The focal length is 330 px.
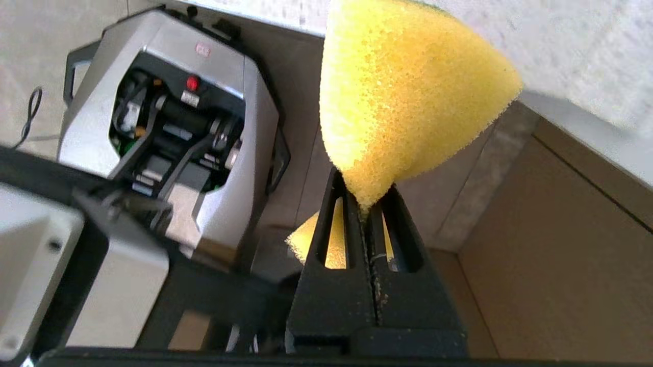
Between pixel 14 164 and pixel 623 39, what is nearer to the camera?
pixel 623 39

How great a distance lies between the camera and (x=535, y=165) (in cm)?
115.2

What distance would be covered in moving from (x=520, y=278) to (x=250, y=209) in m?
0.93

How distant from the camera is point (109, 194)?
37.4cm

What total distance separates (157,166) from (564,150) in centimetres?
123.9

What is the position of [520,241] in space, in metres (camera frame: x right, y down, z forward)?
(0.671, 0.200, 1.137)

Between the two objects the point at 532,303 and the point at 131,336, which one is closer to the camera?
the point at 131,336

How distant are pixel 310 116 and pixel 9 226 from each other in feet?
3.26

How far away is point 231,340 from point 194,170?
0.82m

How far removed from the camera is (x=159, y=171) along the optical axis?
32.89 inches

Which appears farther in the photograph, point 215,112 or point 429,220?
point 429,220

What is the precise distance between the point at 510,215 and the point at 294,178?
32.31 inches

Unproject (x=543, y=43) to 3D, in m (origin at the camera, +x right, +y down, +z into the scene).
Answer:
(0.126, -0.083, 0.190)

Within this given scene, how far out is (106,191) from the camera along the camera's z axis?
374 mm

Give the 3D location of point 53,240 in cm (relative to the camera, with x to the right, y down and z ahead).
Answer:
(-22.8, 4.7, 26.7)

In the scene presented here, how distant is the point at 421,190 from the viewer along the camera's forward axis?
4.205 ft

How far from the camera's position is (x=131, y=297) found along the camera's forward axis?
0.28m

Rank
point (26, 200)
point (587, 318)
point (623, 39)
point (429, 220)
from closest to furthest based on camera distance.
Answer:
1. point (623, 39)
2. point (26, 200)
3. point (587, 318)
4. point (429, 220)

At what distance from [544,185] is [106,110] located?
1.35 metres

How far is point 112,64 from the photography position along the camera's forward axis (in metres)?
0.81

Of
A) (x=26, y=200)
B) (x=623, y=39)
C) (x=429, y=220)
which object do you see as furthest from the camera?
(x=429, y=220)

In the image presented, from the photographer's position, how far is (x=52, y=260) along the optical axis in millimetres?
268

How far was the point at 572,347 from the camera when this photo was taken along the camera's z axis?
2.952ft
